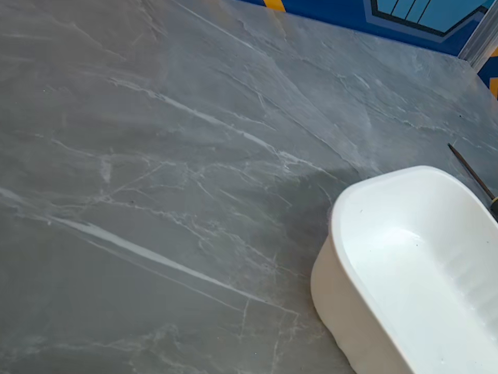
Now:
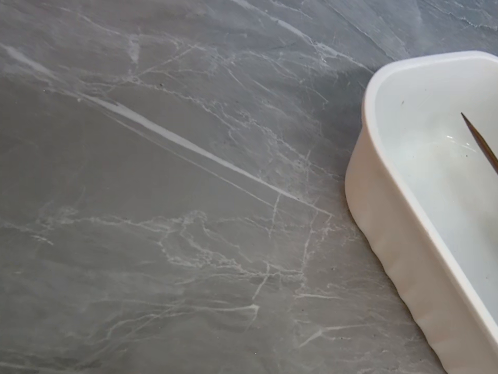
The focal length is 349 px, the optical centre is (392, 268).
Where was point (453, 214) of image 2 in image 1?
[409, 301]
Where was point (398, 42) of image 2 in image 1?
[351, 146]
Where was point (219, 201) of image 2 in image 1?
[190, 312]
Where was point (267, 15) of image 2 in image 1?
[233, 129]
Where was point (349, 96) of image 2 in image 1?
[310, 198]
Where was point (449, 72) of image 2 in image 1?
[400, 184]
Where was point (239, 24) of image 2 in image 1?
[207, 139]
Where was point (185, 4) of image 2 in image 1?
[156, 123]
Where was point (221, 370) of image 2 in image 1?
out of view
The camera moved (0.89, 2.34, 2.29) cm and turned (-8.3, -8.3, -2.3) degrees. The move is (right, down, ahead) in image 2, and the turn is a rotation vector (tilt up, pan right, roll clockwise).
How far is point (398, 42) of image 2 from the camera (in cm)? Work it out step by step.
Match in image 1: (351, 146)
Lens distortion: small, but non-square pixels can throw off triangulation
Depth ≈ 31.2 cm
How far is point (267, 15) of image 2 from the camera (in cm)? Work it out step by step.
Match in image 1: (233, 129)
Lens distortion: small, but non-square pixels can throw off triangulation
Depth ≈ 25.3 cm
